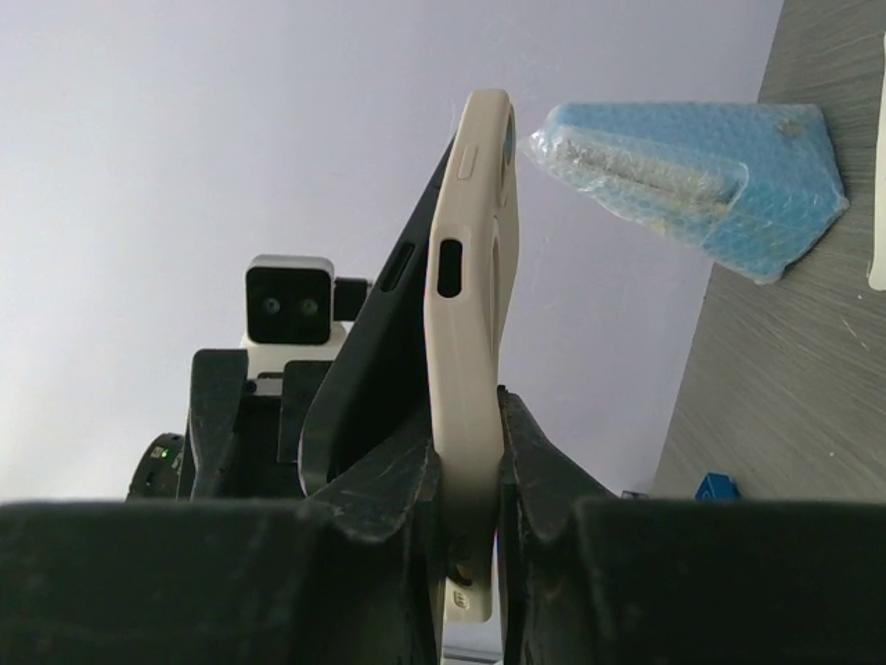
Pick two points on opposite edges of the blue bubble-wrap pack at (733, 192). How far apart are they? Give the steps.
Real size ≈ 18.1 cm
Edges: (579, 189), (844, 195)
Size in the image = √((844 - 579)² + (195 - 189)²) = 265 px
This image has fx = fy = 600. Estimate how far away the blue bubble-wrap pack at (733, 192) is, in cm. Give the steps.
Depth = focal length × real size / size in the image = 600 × 18.1 / 265 = 41.0 cm
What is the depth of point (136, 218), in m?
0.680
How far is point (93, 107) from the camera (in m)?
0.647
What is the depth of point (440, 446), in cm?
10.7
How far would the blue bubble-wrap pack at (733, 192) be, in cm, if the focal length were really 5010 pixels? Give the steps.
Depth = focal length × real size / size in the image = 5010 × 18.1 / 265 = 342.2 cm
